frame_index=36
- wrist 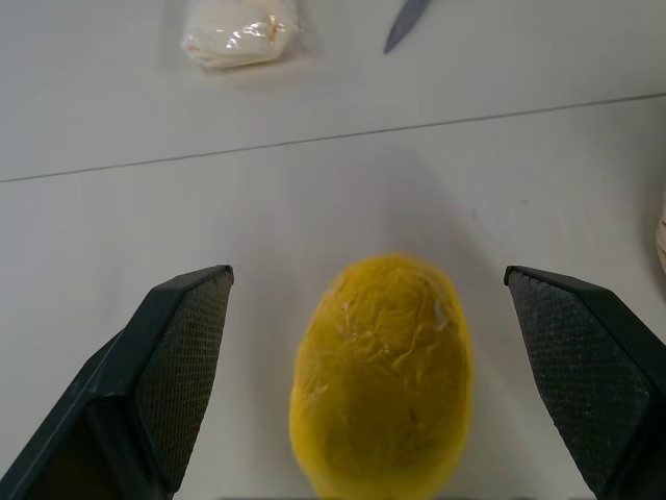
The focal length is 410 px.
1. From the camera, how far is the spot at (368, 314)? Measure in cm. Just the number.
11.3
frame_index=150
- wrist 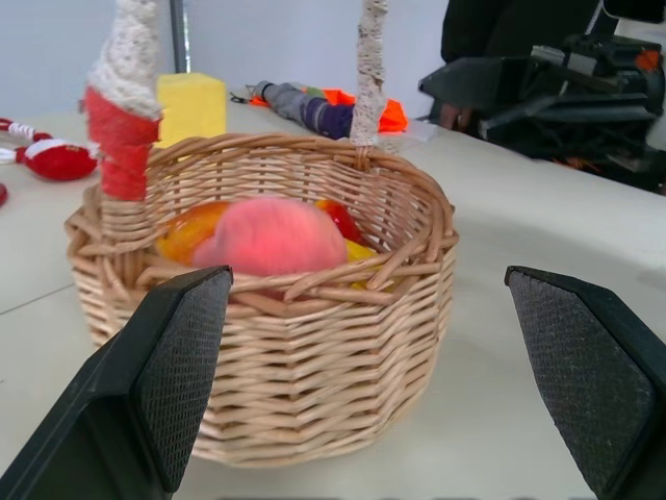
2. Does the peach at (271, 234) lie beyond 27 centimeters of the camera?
No
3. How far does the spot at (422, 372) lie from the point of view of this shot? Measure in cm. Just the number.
20.7
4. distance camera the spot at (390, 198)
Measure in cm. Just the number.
27.5
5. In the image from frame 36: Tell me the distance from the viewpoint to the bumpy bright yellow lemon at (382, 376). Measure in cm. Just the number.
10.3
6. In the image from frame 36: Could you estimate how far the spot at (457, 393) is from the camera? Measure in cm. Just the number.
10.6
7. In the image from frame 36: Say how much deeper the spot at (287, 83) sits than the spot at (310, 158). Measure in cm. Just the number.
3.8
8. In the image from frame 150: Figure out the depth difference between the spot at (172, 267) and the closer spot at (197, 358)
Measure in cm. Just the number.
6.5
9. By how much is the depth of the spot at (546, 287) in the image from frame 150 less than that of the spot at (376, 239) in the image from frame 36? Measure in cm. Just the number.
9.4
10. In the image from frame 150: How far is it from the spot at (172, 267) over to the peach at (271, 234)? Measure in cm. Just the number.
4.4
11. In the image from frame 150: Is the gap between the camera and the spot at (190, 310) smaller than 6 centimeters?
No
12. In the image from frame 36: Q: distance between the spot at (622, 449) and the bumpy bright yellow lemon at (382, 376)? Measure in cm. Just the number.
5.2
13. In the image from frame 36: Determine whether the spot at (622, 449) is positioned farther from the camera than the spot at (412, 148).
No
